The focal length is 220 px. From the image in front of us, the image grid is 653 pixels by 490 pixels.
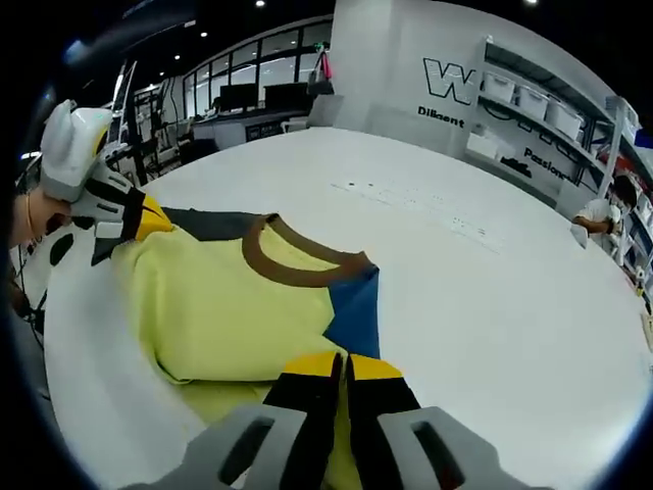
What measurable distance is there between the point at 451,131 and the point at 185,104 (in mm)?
6279

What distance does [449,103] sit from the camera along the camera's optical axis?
167.1 centimetres

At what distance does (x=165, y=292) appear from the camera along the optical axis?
0.13 meters

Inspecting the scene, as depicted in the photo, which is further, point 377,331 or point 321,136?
point 321,136

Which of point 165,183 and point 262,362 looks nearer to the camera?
point 262,362

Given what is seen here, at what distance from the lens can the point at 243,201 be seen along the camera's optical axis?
0.946 feet

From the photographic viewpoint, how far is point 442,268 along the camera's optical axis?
212mm

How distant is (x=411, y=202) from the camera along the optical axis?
1.062 feet

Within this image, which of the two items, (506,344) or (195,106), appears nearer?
(506,344)

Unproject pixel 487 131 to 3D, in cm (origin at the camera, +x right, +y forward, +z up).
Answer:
(135.9, 138.0, 114.4)

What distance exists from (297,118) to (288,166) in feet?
6.83

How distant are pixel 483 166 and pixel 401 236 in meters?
2.18

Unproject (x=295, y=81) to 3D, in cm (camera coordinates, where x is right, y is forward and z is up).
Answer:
(-73.0, 265.9, 290.9)

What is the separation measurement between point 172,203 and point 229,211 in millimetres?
146

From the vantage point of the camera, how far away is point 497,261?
0.753 ft

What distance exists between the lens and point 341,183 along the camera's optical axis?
0.36 meters

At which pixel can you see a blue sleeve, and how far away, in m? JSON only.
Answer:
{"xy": [357, 311], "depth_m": 0.157}

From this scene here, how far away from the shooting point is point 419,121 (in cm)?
82.8
